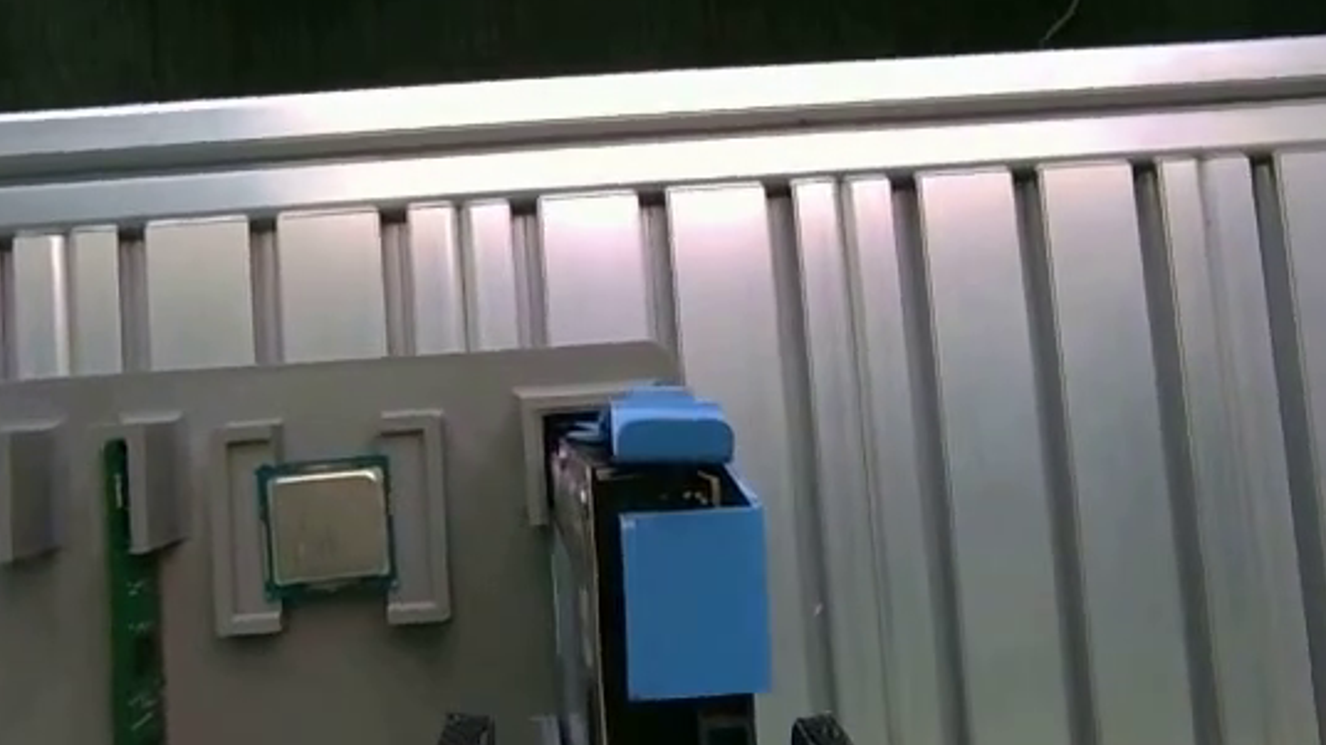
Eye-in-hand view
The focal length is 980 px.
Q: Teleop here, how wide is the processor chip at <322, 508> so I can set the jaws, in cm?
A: Something like 3.4 cm.
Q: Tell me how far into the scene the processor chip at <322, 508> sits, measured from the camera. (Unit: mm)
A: Approximately 268 mm.
